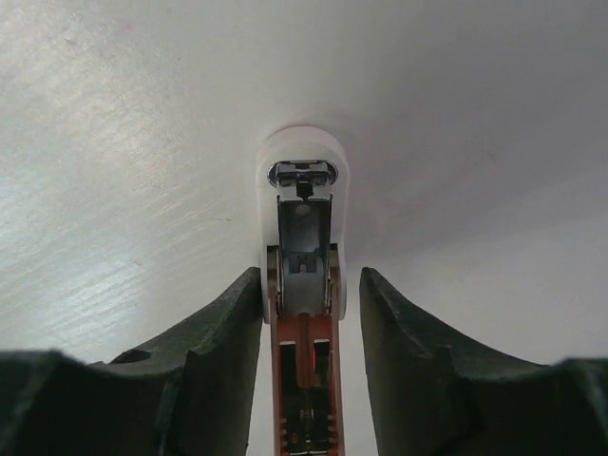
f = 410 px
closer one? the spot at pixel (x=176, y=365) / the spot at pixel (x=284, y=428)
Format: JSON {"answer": "spot at pixel (x=176, y=365)"}
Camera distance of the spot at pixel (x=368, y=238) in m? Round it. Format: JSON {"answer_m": 0.15}
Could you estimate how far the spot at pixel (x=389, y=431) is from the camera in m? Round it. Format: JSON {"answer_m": 0.09}
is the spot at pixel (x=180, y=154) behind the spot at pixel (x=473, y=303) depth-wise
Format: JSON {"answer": false}
